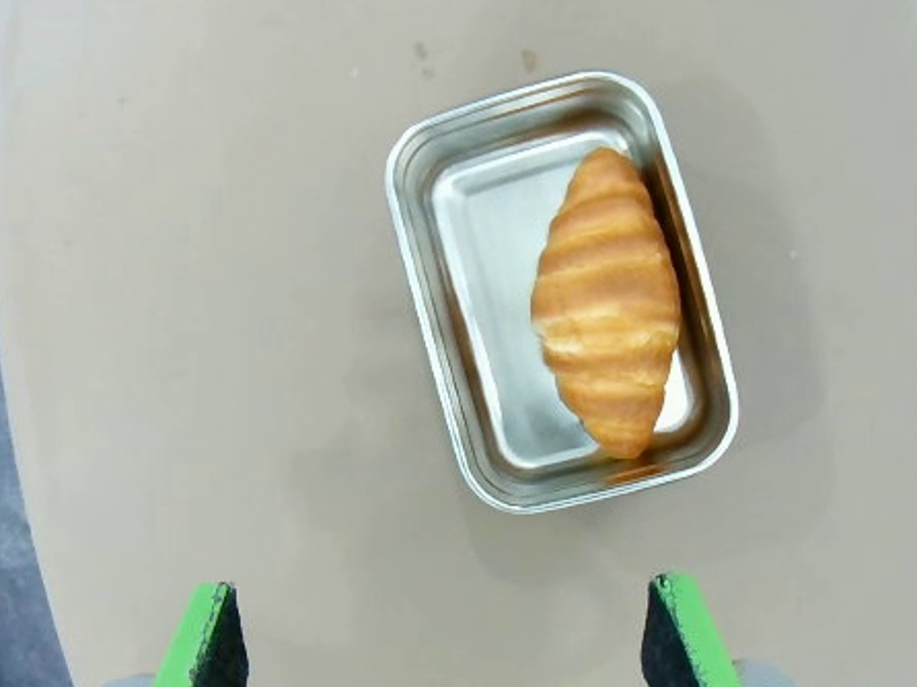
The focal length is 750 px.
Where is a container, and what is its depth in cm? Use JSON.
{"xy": [482, 171], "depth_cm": 37.1}
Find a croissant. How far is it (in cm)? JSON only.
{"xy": [605, 305], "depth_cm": 32.3}
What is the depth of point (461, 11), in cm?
37.0
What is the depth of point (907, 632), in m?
0.342
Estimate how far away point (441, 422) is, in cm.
39.4
